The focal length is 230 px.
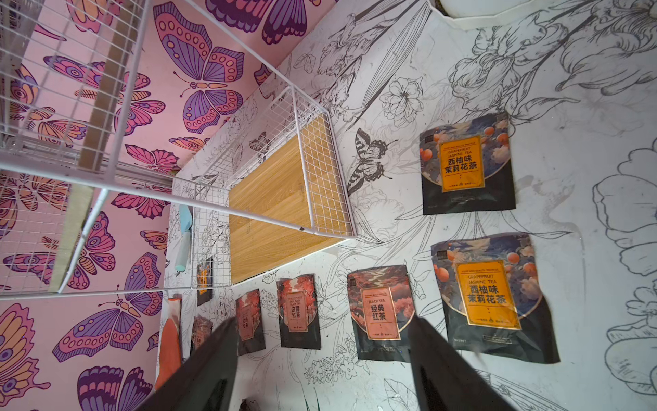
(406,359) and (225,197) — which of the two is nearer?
(406,359)

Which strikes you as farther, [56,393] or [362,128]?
[56,393]

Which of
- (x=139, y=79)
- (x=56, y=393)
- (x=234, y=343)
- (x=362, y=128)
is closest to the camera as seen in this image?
(x=234, y=343)

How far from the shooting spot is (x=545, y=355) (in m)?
0.172

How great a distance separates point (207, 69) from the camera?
1.706 ft

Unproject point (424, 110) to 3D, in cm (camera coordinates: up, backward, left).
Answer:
(9.9, -26.8, -11.9)

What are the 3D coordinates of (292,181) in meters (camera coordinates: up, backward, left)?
(0.031, -0.379, 0.049)

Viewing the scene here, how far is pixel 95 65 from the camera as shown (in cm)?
48.3

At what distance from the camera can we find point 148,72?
20.14 inches

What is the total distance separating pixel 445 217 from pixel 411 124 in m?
0.110

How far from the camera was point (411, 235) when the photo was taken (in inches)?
10.01

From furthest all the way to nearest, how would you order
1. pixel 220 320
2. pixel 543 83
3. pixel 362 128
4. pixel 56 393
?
pixel 56 393, pixel 220 320, pixel 362 128, pixel 543 83

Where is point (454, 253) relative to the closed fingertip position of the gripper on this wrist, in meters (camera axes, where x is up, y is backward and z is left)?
(0.004, -0.126, -0.126)

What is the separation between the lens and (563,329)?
6.74 inches

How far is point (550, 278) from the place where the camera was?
0.590 ft

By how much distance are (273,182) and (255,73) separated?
0.287 m

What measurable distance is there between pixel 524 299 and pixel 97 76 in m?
0.799

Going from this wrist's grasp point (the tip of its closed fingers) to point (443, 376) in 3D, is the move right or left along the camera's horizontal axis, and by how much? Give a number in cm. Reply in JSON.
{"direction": "right", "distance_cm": 3.6}

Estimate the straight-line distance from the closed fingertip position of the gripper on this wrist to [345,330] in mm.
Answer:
218

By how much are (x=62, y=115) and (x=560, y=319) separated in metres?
0.982

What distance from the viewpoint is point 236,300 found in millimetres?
446

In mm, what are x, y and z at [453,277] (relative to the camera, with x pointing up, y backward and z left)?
(-67, -218, -123)

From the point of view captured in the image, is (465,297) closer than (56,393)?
Yes

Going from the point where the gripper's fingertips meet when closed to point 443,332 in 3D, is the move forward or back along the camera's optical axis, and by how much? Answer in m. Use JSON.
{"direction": "forward", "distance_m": 0.125}

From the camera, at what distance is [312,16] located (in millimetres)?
450

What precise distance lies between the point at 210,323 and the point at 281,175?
0.346 m

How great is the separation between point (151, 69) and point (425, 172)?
0.600 m
